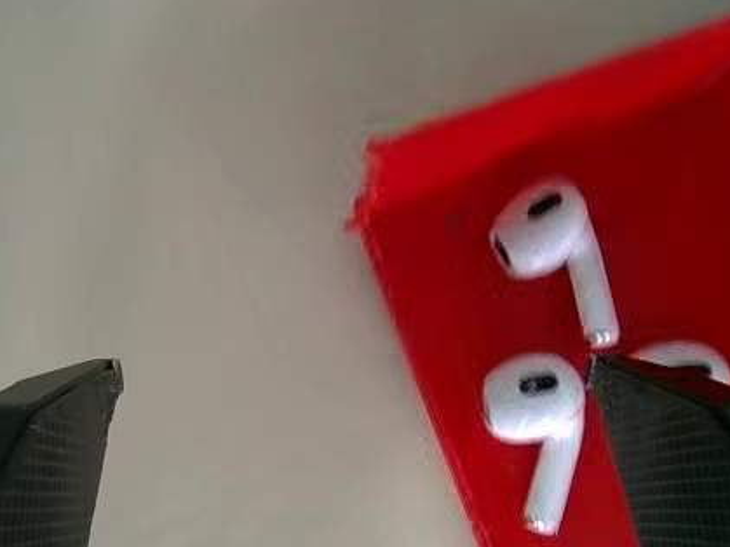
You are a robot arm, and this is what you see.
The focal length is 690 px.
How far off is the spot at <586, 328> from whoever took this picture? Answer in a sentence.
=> By my estimate, the spot at <586, 328> is 162 mm from the camera.
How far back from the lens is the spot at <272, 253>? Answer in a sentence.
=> The depth at the spot at <272, 253> is 175 mm.
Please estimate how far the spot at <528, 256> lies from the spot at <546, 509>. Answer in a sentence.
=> The estimated distance from the spot at <546, 509> to the spot at <528, 256> is 58 mm.
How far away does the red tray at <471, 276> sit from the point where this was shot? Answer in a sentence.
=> The red tray at <471, 276> lies at roughly 171 mm from the camera.
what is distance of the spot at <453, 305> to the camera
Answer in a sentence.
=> The image puts the spot at <453, 305> at a depth of 170 mm.
